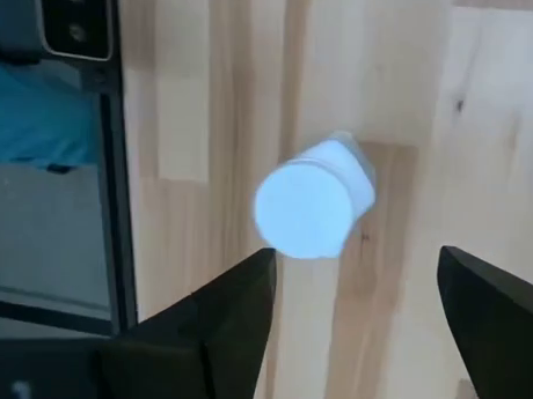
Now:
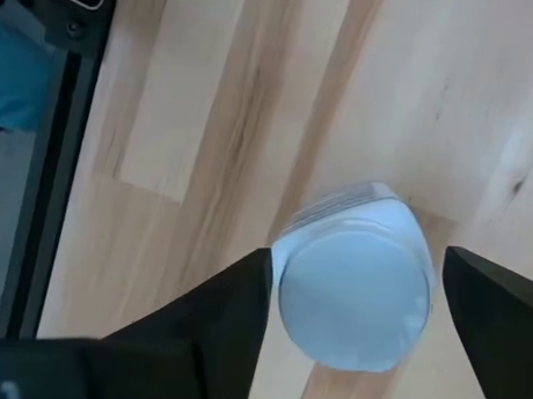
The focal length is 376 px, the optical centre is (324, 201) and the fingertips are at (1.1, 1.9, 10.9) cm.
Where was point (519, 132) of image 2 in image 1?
[450, 59]
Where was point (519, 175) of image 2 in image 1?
[459, 95]
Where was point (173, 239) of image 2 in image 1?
[209, 212]
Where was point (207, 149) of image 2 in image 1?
[215, 137]
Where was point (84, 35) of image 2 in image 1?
[105, 79]
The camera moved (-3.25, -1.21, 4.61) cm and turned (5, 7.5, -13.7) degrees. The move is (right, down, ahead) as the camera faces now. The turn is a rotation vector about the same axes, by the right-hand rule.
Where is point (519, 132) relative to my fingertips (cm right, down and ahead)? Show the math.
Match in image 1: (450, 59)
Lens distortion: small
With the camera's turn undone = (450, 59) rotated by (-5, -7.5, 13.7) degrees = (419, 125)
Parallax in x = 419 - 519 = -100 px
Pixels from centre = 419 - 324 = 95 px
Depth = (focal length * move right - pixels from centre * move ahead) / parallax = (376 * (-3.25) - 95 * 4.61) / (-100) = (-1222 - 437.95) / (-100) = -1659.95 / (-100) = 16.6 cm
Right of the camera = (x - centre x) * depth / focal length = (519 - 324) * 16.6 / 376 = 8.6 cm
Down from the camera = (y - centre y) * depth / focal length = (132 - 201) * 16.6 / 376 = -3.0 cm
Offset = (right, down, depth) - fingertips = (8.6, -3.0, 16.6) - (1.1, 1.9, 10.9) = (7.5, -4.9, 5.7) cm
Would the fingertips close on that exact spot? no
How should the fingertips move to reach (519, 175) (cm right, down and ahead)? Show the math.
Match in image 1: (459, 95)
Lens distortion: small
With the camera's turn undone = (459, 95) rotated by (-5, -7.5, 13.7) degrees = (420, 160)
Parallax in x = 420 - 519 = -99 px
Pixels from centre = 420 - 324 = 96 px
Depth = (focal length * move right - pixels from centre * move ahead) / parallax = (376 * (-3.25) - 96 * 4.61) / (-99) = (-1222 - 442.56) / (-99) = -1664.56 / (-99) = 16.8 cm
Right of the camera = (x - centre x) * depth / focal length = (519 - 324) * 16.8 / 376 = 8.7 cm
Down from the camera = (y - centre y) * depth / focal length = (175 - 201) * 16.8 / 376 = -1.2 cm
Offset = (right, down, depth) - fingertips = (8.7, -1.2, 16.8) - (1.1, 1.9, 10.9) = (7.6, -3.1, 5.9) cm
Would the fingertips close on that exact spot? no
